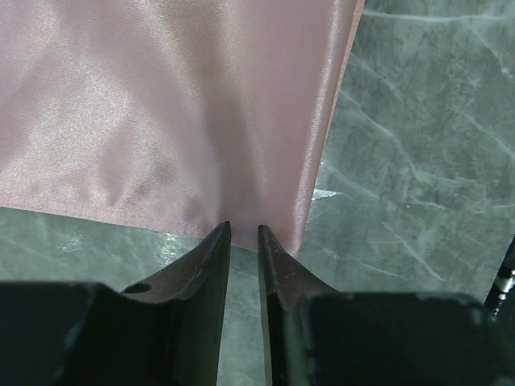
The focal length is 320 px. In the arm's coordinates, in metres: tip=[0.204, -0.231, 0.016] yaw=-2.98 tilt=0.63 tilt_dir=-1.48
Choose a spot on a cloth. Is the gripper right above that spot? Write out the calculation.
Cloth: at (170, 116)
Going straight down, the gripper lands at: (243, 228)
Error right in the image ~ -0.032 m
Error up in the image ~ 0.053 m
Image right, in the arm's axes = (cos(yaw), sin(yaw)) = (cos(-2.98), sin(-2.98)) = (-0.987, -0.161)
Image up, in the arm's axes = (-sin(yaw), cos(yaw)) = (0.161, -0.987)
Move = error right * image right + error up * image up = -0.032 * (-0.987, -0.161) + 0.053 * (0.161, -0.987) = (0.040, -0.047) m
Goal = tip + move = (0.204, -0.231) + (0.040, -0.047) = (0.244, -0.278) m
Distance to move = sqrt(0.040**2 + (-0.047)**2) = 0.062 m
Lined up (within 0.02 m)? 0.062 >= 0.02, so no
